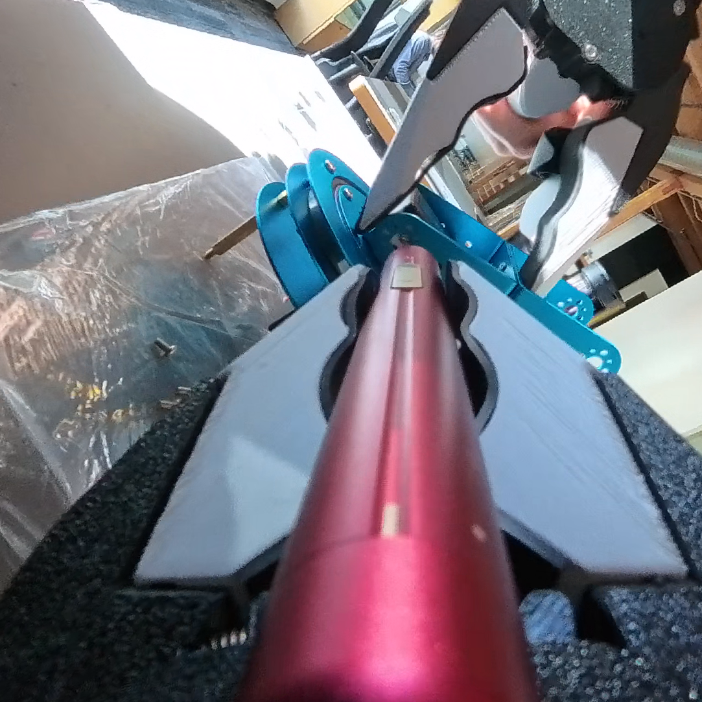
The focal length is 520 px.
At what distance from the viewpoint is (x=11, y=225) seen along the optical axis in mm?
180

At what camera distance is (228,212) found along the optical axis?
30.2 cm

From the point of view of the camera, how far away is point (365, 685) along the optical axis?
0.140 ft

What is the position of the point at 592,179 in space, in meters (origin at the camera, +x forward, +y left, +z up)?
(0.208, -0.104, 0.074)

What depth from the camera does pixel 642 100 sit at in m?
0.20

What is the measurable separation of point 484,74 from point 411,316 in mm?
144

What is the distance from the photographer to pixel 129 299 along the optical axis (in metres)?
0.20

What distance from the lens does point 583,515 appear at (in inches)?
2.65

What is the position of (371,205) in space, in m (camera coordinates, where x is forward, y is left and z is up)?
(0.208, -0.010, 0.060)

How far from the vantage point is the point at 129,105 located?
0.28 m

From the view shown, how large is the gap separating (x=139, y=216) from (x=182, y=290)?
0.122ft

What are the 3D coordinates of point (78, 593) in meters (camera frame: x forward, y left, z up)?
(0.067, 0.031, -0.028)

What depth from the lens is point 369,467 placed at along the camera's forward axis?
6.3 cm

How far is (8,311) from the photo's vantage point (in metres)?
0.16
